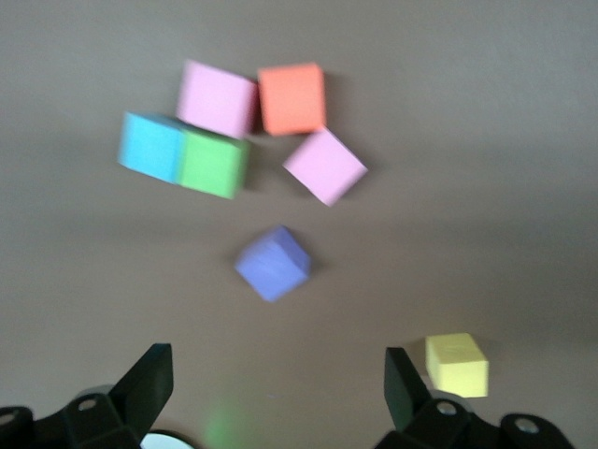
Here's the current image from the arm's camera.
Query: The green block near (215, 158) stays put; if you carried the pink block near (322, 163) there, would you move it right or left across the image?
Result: Left
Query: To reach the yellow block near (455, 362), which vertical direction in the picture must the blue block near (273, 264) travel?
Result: Down
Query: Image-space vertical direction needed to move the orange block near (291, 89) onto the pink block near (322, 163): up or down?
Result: Down
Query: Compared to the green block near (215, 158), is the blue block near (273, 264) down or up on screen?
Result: Down
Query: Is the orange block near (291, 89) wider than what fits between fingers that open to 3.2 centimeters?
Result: Yes
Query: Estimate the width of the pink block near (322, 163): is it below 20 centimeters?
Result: Yes
